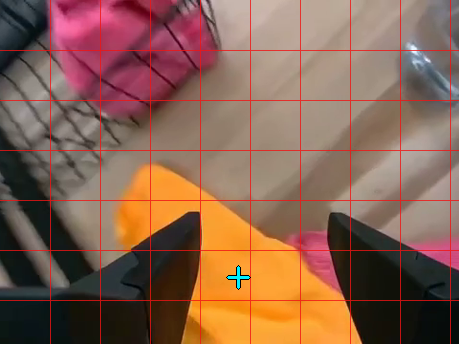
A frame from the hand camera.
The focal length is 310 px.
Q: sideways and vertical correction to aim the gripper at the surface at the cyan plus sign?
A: Left by 1.2 centimeters, down by 11.7 centimeters.
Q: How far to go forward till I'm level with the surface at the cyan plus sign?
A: Roughly 12.1 centimeters.
